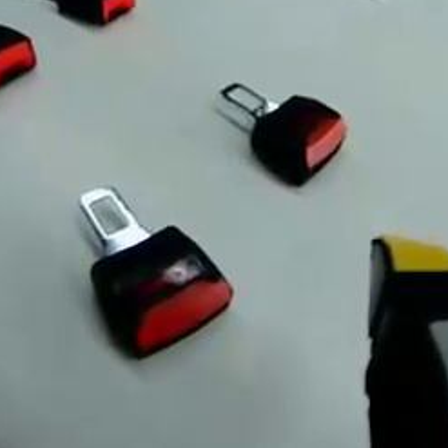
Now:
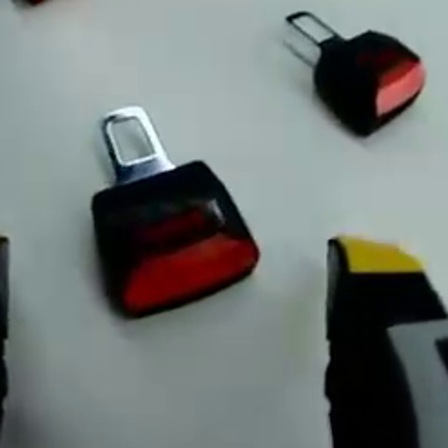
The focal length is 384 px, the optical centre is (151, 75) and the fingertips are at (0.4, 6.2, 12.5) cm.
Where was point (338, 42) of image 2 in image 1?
[268, 109]
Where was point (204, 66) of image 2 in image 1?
[153, 142]
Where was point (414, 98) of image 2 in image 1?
[338, 148]
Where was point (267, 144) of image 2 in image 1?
[218, 204]
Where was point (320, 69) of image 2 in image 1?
[255, 135]
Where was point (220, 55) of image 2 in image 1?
[165, 130]
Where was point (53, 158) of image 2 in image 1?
[41, 237]
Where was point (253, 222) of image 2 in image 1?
[220, 270]
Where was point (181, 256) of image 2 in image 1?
[172, 303]
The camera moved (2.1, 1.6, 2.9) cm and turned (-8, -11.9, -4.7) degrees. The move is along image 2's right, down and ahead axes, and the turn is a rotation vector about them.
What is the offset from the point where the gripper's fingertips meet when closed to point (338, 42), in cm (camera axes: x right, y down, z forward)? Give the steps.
Same point in image 1: (268, 109)
Lens distortion: too large to triangulate
Depth ≈ 18.2 cm
Right of the camera ≈ 9.7 cm
Down from the camera ≈ -1.7 cm
From the fingertips = (right, down, depth) - fingertips = (9.7, -1.7, 18.2) - (0.4, 6.2, 12.5) = (9.3, -7.9, 5.7) cm
Would closing now pinch that exact spot? no
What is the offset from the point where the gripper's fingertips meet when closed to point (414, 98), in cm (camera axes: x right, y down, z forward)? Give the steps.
Same point in image 1: (338, 148)
Lens distortion: too large to triangulate
Depth ≈ 16.4 cm
Right of the camera ≈ 13.6 cm
Down from the camera ≈ 1.2 cm
From the fingertips = (right, down, depth) - fingertips = (13.6, 1.2, 16.4) - (0.4, 6.2, 12.5) = (13.2, -5.0, 3.9) cm
Would closing now pinch that exact spot? no
